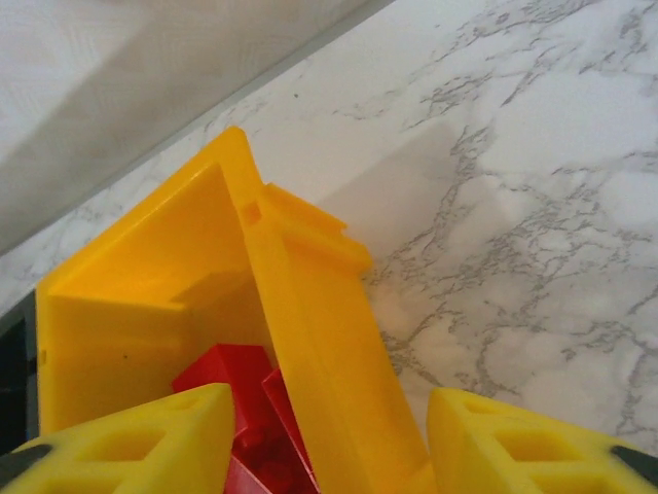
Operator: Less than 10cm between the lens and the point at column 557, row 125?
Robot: No.
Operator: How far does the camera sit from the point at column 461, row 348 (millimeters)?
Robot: 155mm.
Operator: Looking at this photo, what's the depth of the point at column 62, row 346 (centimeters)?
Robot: 16.0cm.
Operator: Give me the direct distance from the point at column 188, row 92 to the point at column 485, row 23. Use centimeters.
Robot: 18.1cm.
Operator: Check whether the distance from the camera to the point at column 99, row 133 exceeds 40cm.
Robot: No.
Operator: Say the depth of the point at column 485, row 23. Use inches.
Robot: 7.0in.
